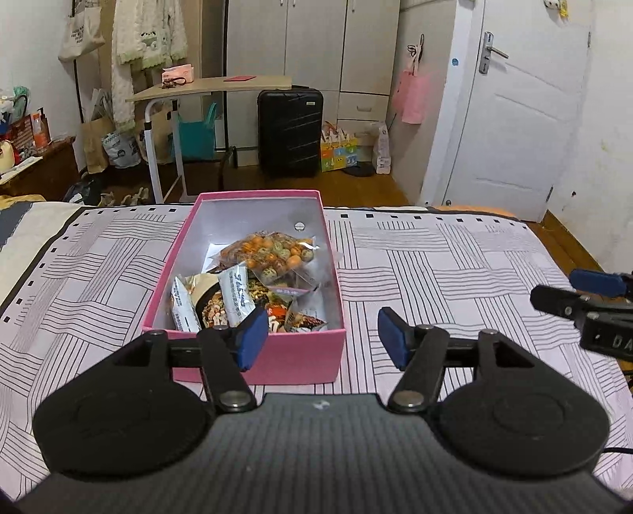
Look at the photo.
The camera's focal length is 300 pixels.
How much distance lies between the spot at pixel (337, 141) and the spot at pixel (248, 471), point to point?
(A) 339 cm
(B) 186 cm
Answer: B
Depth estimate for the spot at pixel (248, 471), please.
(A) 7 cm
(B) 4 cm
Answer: B
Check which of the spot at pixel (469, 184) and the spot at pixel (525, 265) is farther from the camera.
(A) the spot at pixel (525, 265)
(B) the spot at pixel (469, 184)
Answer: B
